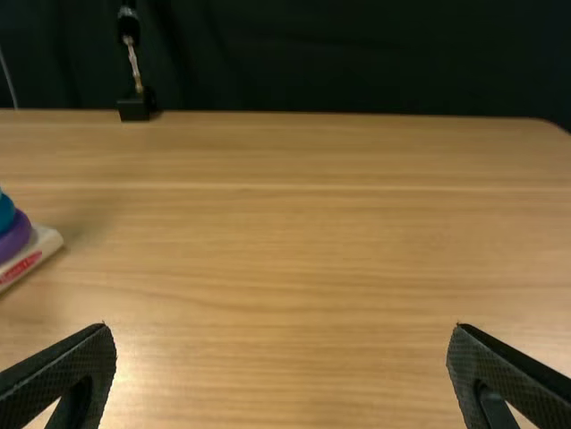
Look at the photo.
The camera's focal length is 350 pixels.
**Question:** For this image, determine the depth of the surface at 132,381. Report lengths in centimeters. Number only.
**Answer:** 22

**Question:** Which is at a greater distance from the camera, the surface at 148,77 or the surface at 58,142?
**Answer:** surface at 148,77

**Question:** Depth estimate for the surface at 454,196, please. Report lengths in centimeters. Number only.
**Answer:** 41

